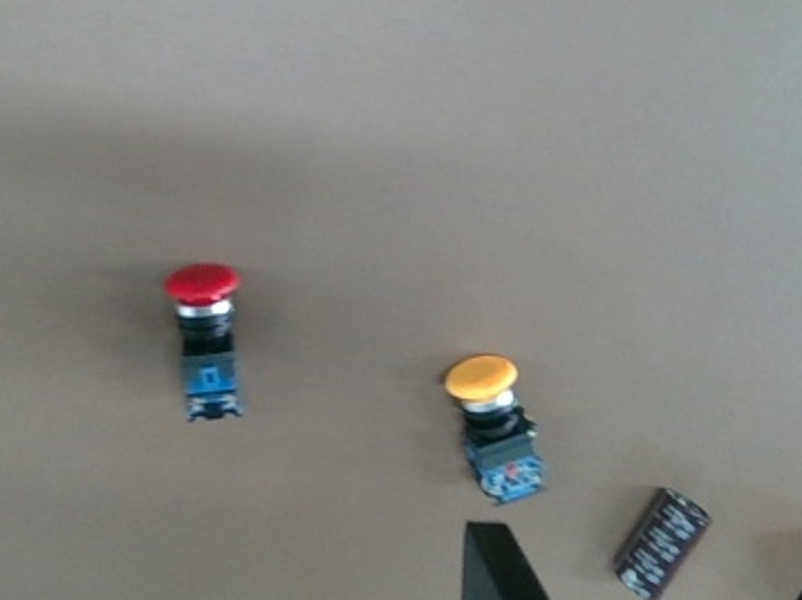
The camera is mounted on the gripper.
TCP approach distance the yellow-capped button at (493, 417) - 12.3 inches.
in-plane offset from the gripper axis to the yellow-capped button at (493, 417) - Right 5.4 inches / down 3.3 inches.
